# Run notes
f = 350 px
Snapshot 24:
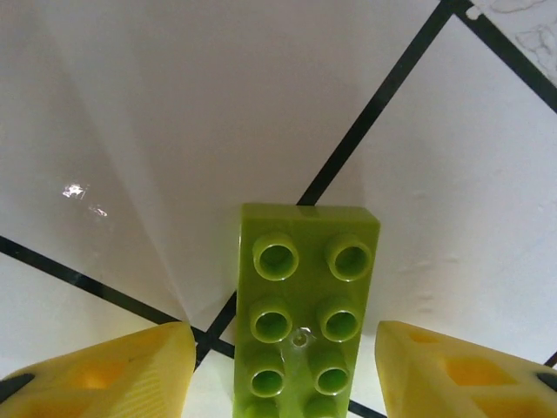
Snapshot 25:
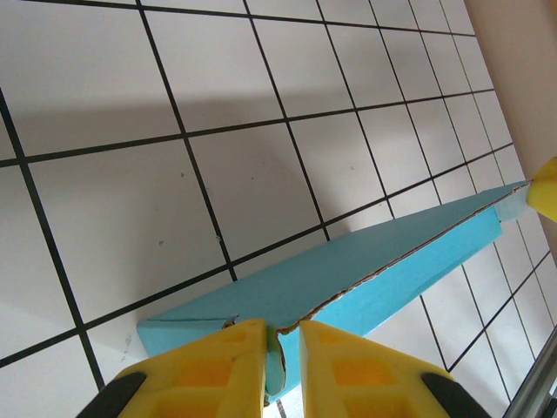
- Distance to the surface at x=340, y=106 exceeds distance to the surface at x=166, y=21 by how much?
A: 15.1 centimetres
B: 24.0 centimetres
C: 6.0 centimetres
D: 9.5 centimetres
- D: 9.5 centimetres
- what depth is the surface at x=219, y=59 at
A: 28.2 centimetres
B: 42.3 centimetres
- A: 28.2 centimetres
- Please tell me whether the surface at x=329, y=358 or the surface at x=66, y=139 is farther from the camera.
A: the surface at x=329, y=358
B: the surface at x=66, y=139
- B: the surface at x=66, y=139
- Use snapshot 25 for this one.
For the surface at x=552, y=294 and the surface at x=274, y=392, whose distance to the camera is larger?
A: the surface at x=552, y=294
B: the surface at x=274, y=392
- A: the surface at x=552, y=294
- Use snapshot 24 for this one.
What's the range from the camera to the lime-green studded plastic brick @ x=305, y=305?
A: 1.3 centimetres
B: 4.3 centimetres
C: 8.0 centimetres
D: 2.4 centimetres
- C: 8.0 centimetres
